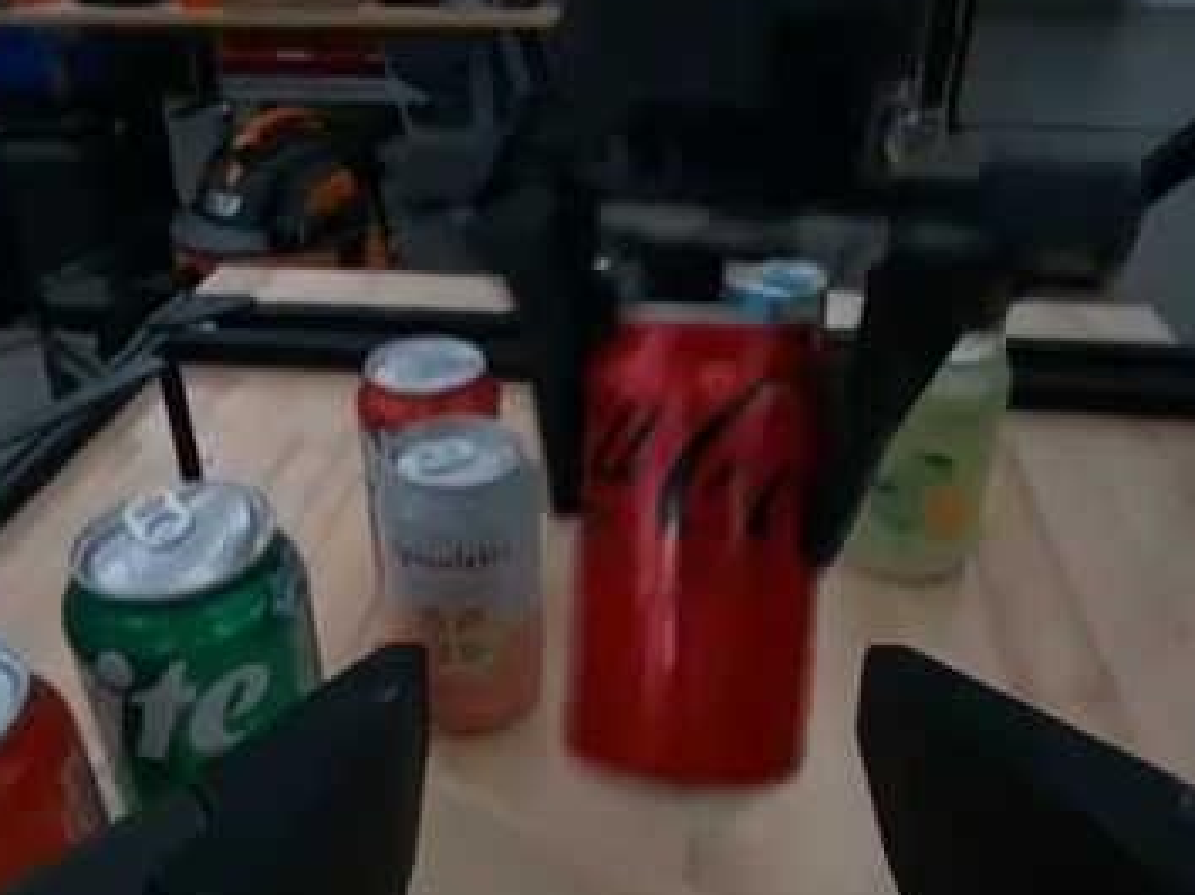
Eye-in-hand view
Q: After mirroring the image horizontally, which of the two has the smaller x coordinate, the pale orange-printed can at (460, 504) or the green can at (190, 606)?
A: the pale orange-printed can
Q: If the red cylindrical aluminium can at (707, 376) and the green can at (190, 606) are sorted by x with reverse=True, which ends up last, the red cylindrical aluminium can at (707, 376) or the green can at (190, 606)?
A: the green can
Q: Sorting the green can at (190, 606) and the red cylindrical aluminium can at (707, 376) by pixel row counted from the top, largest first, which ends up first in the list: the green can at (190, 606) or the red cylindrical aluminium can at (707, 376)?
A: the green can
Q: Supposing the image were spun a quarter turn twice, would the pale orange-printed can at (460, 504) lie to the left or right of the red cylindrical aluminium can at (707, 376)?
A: right
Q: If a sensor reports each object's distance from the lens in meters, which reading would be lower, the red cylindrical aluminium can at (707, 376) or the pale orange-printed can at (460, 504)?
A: the red cylindrical aluminium can
